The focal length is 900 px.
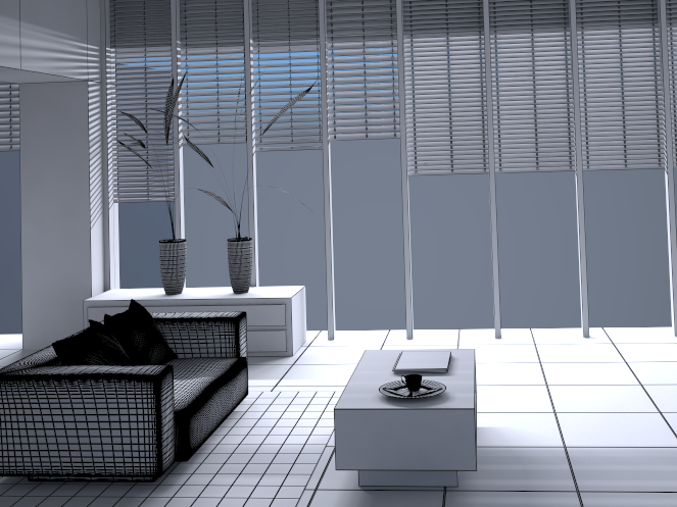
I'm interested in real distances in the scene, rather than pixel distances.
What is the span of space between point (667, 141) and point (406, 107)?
2.14 meters

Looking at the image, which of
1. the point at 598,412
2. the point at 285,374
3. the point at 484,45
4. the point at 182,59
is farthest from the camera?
the point at 182,59

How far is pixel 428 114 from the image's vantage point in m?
7.49

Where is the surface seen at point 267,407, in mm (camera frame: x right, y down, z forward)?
(-436, 934, 5828)

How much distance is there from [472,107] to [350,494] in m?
3.98

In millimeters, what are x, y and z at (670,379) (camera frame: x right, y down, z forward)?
(2184, 824, 6029)

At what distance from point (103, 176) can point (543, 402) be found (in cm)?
424

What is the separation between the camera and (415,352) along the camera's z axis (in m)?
5.28

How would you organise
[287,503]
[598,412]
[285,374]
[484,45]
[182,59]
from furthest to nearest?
[182,59], [484,45], [285,374], [598,412], [287,503]

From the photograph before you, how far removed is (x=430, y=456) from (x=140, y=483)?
143 cm

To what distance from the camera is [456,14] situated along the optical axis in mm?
7359

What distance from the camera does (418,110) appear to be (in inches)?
295

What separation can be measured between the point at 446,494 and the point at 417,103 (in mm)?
3936

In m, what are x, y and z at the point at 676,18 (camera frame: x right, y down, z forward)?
(2.78, -1.91, 7.09)

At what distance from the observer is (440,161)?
24.7 feet

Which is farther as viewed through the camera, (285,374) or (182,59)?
(182,59)

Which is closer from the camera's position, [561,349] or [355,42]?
[561,349]

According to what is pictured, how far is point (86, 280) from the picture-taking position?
770cm

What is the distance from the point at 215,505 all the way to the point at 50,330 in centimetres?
396

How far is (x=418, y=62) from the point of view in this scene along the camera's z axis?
7.46 metres

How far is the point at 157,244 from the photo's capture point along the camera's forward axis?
65.4 feet

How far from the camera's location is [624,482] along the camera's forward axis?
14.3ft

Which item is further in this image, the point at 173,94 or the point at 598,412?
the point at 173,94
